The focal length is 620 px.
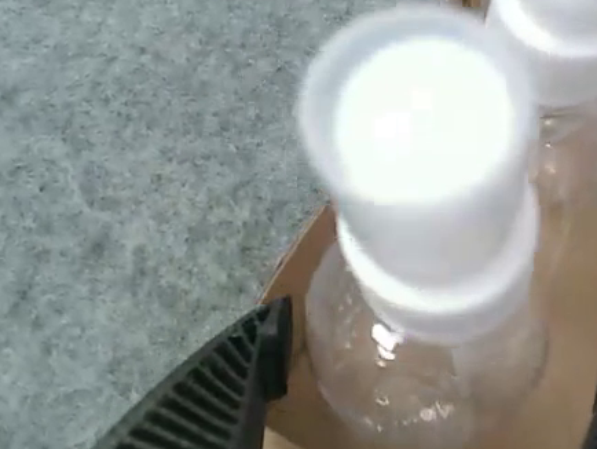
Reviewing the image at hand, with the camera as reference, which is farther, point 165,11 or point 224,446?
point 165,11

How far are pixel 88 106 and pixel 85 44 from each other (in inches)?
1.56

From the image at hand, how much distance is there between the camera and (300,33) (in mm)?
311

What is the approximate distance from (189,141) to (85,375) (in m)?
0.109

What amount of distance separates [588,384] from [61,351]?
204 millimetres

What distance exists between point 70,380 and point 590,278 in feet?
0.688

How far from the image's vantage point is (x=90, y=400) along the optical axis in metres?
0.244

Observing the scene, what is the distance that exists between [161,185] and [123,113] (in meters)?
0.046

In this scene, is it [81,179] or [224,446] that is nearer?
[224,446]

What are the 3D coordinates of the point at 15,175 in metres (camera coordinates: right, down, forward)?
(-0.125, -0.022, 0.293)

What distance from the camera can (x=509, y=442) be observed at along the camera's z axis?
22.5 centimetres

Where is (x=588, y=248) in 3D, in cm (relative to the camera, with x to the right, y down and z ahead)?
(12.3, 1.0, 25.3)

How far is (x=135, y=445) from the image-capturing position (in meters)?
0.092

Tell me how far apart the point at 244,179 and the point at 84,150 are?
0.250ft

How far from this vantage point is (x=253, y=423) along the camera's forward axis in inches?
4.18

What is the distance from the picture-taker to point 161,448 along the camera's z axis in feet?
0.304

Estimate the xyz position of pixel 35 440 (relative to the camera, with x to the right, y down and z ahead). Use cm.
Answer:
(-9.5, 7.8, 24.1)

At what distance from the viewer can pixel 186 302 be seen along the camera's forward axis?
0.256m

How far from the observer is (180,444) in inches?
3.64

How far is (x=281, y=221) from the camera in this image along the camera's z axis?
267 millimetres

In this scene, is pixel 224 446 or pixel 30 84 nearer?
pixel 224 446
